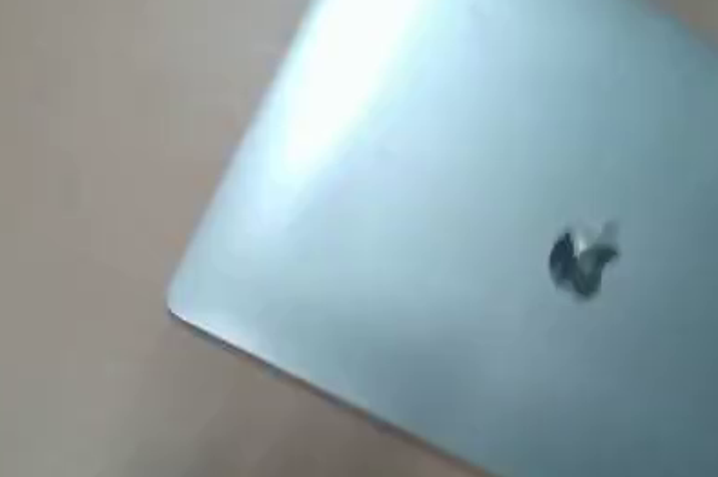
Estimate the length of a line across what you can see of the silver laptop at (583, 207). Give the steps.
Physical size ≈ 21.7 cm
Opposite edges: (455, 454), (678, 24)
Size in pixels = √((678 - 455)² + (454 - 24)²) = 484 px
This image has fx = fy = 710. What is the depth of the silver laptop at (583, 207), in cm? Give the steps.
Depth = focal length · physical size / size in pixels = 710 · 21.7 / 484 = 31.8 cm
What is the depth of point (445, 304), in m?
0.315
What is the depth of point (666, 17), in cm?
30.9
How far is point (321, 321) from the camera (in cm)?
31.4
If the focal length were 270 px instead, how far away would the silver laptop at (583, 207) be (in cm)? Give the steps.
Depth = focal length · physical size / size in pixels = 270 · 21.7 / 484 = 12.1 cm
